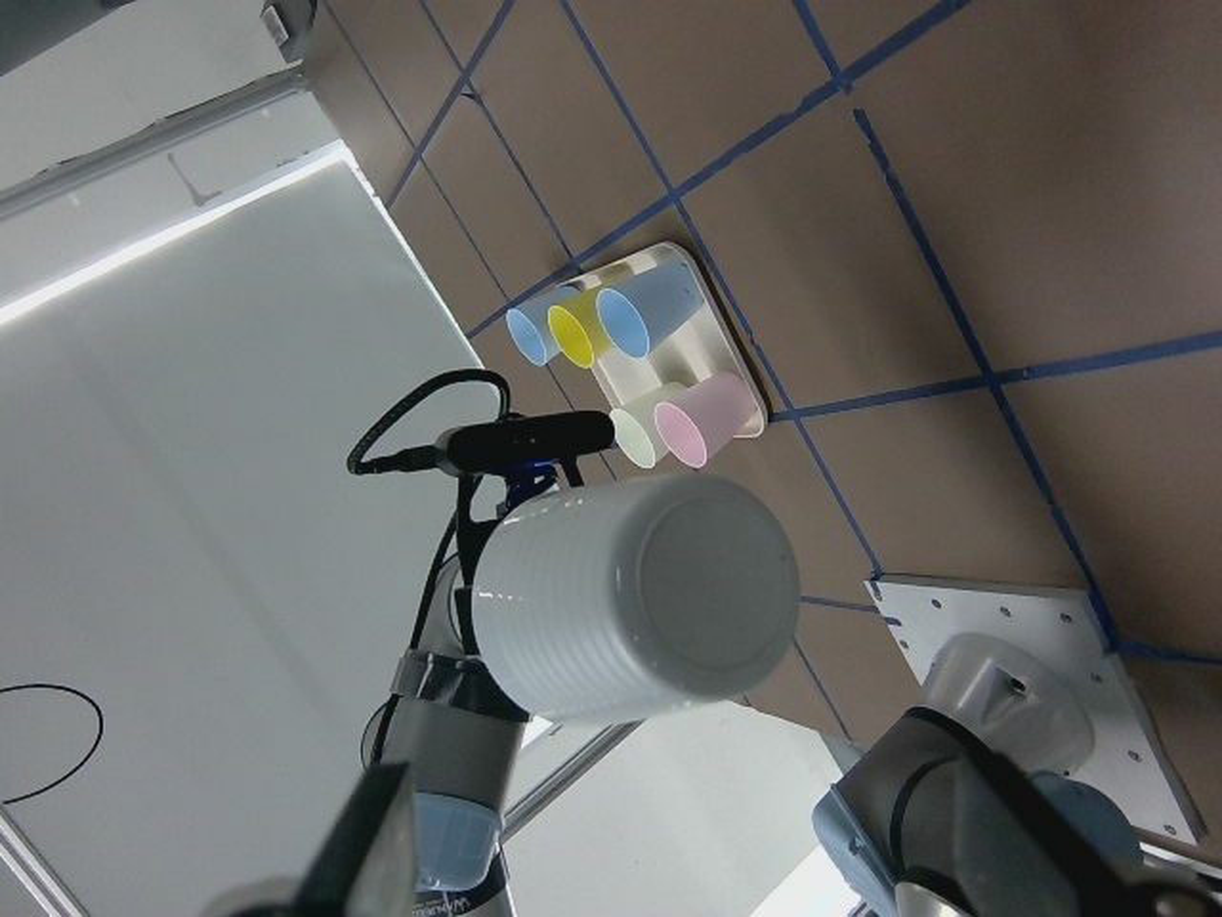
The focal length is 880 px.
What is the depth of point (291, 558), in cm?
169.2
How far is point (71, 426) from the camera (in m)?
1.53
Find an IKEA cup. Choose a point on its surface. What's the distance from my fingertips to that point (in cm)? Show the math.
Where the fingertips would meet: pixel (681, 785), depth ≈ 16.0 cm
IKEA cup: pixel (701, 419), depth ≈ 85.6 cm
Forward = object depth - fingertip depth = 85.6 - 16.0 = 69.6 cm
Right of the fingertips ≈ 6.7 cm
Down from the fingertips ≈ -9.3 cm
Distance = sqrt(forward^2 + right^2 + down^2) = sqrt(69.6^2 + 6.7^2 + (-9.3)^2) = 70.5 cm
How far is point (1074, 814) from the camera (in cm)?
59.4
